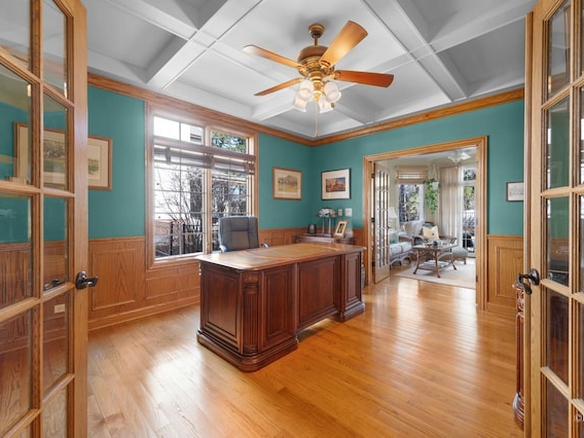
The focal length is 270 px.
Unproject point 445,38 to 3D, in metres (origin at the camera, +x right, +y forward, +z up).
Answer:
(1.31, 2.20, 1.53)

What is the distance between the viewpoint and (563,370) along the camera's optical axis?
0.92 metres

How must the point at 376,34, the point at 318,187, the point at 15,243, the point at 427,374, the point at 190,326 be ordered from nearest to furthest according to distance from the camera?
the point at 15,243 < the point at 427,374 < the point at 376,34 < the point at 190,326 < the point at 318,187

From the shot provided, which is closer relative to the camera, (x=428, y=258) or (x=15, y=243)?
(x=15, y=243)

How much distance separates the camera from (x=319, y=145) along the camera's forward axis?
215 inches

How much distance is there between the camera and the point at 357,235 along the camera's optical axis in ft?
15.8

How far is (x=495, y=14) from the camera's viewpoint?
1923mm

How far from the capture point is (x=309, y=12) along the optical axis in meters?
2.16

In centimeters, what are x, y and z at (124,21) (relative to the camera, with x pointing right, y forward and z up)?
(-146, 238, 173)

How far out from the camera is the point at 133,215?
333 centimetres

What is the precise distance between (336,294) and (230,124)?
300 centimetres

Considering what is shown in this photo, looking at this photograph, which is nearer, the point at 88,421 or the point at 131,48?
the point at 88,421

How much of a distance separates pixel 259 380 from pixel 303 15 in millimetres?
2931

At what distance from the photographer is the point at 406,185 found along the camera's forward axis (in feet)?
25.9

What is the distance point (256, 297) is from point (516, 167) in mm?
3541

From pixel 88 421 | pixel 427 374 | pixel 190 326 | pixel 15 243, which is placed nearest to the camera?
pixel 15 243

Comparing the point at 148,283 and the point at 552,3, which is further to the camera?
the point at 148,283

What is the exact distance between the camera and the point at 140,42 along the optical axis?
2696 mm

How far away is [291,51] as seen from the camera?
106 inches

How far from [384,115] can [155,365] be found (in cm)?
433

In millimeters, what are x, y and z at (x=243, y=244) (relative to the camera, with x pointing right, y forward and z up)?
(-627, 3471, -327)

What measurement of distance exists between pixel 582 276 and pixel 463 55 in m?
2.82

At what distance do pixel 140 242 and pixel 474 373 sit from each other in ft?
12.1
